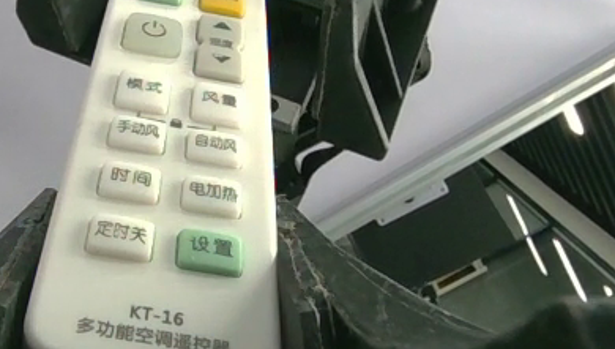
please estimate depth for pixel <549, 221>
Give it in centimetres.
545.8 centimetres
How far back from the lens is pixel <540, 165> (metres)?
5.642 metres
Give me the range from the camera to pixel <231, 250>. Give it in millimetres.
102 millimetres
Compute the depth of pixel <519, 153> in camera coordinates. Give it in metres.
5.791 metres
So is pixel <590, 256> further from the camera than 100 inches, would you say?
Yes
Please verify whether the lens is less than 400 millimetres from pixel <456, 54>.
No
